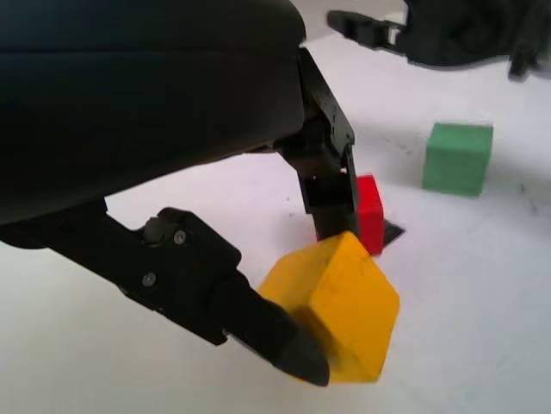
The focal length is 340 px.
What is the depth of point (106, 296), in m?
0.263
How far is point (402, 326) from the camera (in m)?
0.209
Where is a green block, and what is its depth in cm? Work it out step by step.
Position in the image: (458, 148)
Edges: (453, 193), (461, 125)
Size in the image = sqrt((461 - 453)^2 + (193 - 125)^2) = 68 px
Actual size: about 5.8 cm
Distance from the camera = focal length * actual size / size in the image = 340 * 5.8 / 68 = 29.0 cm
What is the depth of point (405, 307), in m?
0.218
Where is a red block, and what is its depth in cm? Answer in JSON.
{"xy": [370, 211], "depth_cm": 22.3}
